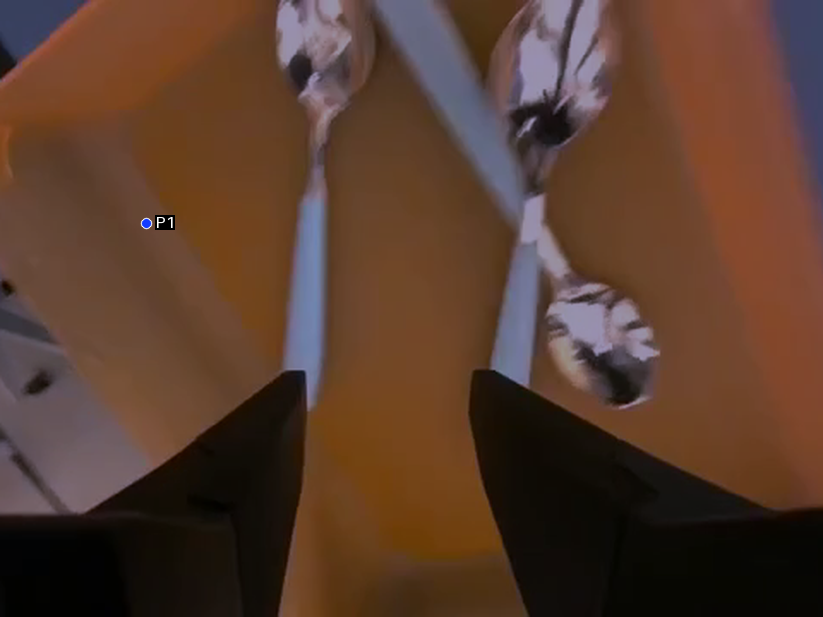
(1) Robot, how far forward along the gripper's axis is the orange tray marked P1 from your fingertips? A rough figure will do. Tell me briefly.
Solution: 11 centimeters or so.
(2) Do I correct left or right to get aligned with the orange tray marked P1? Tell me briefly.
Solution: Should be left.
